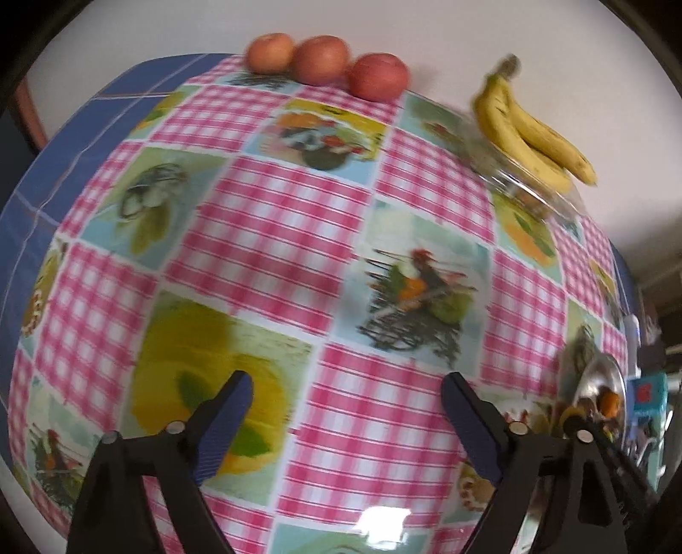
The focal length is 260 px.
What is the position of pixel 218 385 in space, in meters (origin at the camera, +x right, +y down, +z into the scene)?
(-0.079, 0.053, 0.142)

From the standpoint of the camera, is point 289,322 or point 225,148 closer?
point 289,322

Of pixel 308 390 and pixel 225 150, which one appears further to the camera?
pixel 225 150

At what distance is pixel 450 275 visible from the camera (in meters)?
0.199

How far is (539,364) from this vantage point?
0.652ft

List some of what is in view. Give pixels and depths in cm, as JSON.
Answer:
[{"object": "tablecloth", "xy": [273, 239], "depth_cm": 17.8}]

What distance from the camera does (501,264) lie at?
0.213 meters

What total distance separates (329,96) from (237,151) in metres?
0.153

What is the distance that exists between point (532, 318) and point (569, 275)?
0.383 ft

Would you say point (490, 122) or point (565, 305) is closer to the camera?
point (490, 122)

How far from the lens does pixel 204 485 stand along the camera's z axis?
0.118 metres

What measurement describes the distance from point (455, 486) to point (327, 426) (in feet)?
0.379

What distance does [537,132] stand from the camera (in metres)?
0.194

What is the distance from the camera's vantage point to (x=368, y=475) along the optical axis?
144 mm

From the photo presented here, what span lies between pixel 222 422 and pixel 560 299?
0.324 m

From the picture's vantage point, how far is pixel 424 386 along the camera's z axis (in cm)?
17.0

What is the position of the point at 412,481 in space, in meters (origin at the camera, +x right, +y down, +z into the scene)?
(0.047, 0.128, 0.148)

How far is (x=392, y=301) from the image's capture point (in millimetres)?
184
